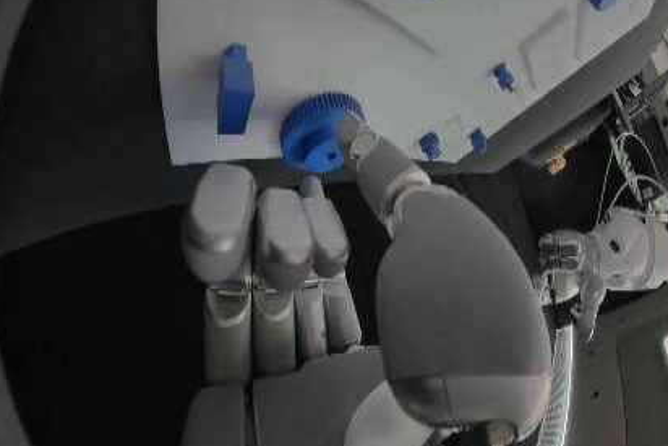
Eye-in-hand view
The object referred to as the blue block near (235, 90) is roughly 3.1 cm long.
